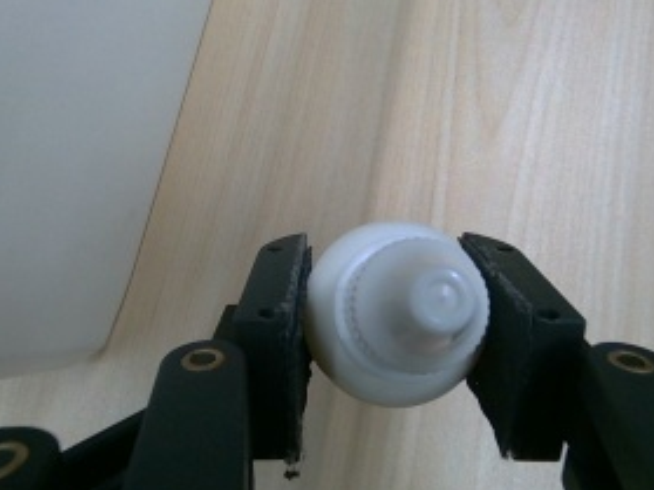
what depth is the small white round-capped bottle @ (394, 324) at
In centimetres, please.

7.9

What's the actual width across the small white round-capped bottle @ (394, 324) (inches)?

1.2

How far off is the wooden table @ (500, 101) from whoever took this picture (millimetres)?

164

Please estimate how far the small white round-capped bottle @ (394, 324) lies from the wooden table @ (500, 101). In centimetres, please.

11.2

